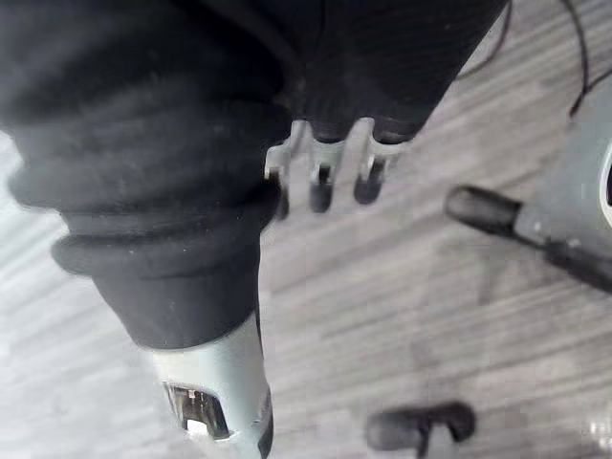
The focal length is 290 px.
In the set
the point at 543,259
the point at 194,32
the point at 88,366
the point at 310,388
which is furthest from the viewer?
the point at 88,366

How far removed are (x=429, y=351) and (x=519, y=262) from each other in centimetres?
21.2

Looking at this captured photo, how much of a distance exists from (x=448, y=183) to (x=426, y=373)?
0.34 m

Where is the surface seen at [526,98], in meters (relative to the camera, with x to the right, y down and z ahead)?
(0.385, -0.240, 0.482)

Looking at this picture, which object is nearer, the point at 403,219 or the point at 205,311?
the point at 205,311

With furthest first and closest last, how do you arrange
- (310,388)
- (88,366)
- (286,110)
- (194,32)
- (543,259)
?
1. (88,366)
2. (310,388)
3. (543,259)
4. (286,110)
5. (194,32)

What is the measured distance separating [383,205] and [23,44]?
0.55 m

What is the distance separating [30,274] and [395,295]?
1068 mm

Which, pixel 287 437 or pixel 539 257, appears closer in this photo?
pixel 539 257

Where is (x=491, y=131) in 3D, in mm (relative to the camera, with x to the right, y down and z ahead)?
(334, -188, 498)

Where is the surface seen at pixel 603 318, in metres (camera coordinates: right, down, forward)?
(0.476, 0.123, 0.438)

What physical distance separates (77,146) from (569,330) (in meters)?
0.64

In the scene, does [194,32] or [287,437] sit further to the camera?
[287,437]

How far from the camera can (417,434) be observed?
50.7 centimetres

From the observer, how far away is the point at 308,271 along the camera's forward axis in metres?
0.59

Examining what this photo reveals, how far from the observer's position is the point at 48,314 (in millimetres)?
846

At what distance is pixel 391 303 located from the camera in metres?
0.54

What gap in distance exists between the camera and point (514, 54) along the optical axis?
1.606 ft

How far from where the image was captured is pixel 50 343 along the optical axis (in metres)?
0.84

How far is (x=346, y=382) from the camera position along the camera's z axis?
1.811 feet

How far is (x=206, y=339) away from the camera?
6.8cm

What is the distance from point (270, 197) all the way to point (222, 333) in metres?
0.04

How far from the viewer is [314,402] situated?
570mm
